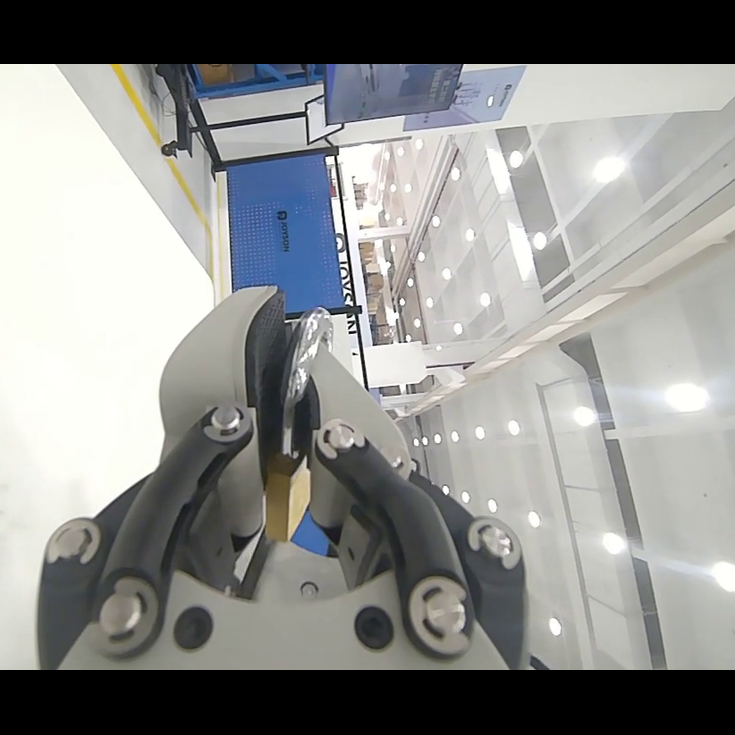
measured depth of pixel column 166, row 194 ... 2.26 metres
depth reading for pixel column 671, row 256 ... 5.55 metres
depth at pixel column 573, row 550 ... 7.17 metres
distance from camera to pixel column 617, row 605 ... 6.67 metres
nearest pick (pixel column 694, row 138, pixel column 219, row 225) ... pixel column 219, row 225
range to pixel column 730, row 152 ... 4.88 metres
